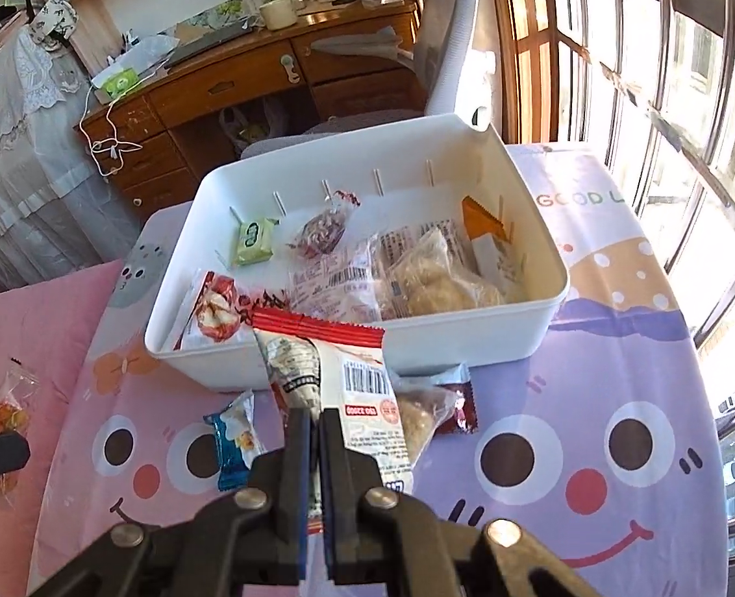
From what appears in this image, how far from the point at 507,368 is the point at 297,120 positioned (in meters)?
1.412

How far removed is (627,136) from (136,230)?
5.441 feet

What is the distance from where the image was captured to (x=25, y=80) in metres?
0.844

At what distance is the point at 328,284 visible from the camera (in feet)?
0.896

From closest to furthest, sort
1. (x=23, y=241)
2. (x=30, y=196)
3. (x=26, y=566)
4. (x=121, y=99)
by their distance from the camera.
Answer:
(x=26, y=566)
(x=121, y=99)
(x=30, y=196)
(x=23, y=241)

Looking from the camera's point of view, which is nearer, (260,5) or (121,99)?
(121,99)

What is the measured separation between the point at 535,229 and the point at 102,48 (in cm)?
167.4

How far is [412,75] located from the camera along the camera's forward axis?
3.104 feet

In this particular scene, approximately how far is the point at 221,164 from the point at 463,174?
1238mm

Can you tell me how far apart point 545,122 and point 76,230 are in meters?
1.645

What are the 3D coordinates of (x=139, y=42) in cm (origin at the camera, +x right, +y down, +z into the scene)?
(-79.7, -97.6, 106.8)

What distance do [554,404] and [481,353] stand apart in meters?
0.071

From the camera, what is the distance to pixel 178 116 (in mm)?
1035

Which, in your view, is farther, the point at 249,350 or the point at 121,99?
the point at 121,99

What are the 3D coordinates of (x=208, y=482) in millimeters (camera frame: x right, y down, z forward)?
(-128, 152, 282)

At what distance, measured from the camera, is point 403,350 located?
26.4cm

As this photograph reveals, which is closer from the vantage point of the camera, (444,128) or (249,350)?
(249,350)

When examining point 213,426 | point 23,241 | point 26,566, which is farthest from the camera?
point 23,241

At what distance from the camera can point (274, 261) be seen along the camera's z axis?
416 mm

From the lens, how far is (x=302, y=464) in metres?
0.085

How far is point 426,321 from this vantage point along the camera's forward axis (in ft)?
0.765

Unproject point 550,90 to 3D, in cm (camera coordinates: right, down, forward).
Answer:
(40.5, -44.0, 70.0)

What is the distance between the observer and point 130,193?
49.38 inches
